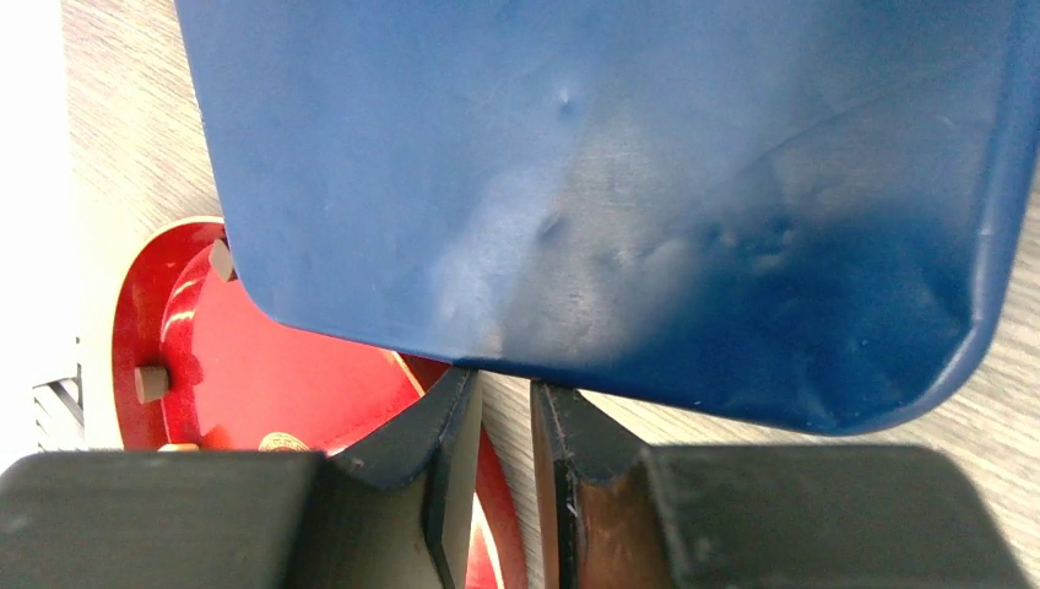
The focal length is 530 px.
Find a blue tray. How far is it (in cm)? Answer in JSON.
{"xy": [670, 201], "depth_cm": 9.4}
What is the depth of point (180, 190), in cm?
28.9
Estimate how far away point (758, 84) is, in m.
0.082
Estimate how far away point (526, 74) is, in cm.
10.0
